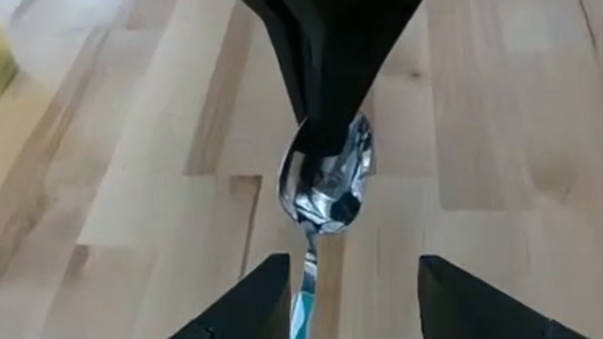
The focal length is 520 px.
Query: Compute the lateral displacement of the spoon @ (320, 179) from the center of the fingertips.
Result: Left 6 mm
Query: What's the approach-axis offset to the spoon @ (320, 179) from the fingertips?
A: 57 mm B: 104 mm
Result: B
